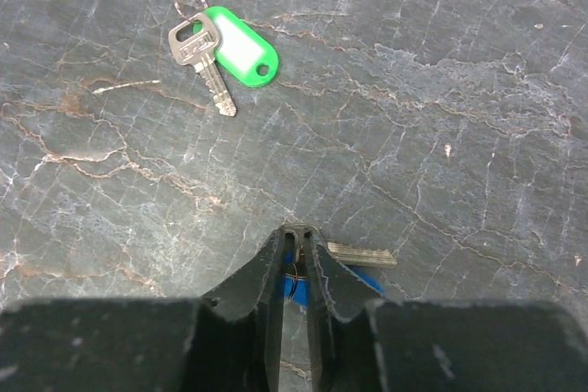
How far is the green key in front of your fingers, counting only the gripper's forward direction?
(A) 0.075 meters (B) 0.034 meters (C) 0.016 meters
(A) 0.075 meters
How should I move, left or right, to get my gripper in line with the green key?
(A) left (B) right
(A) left
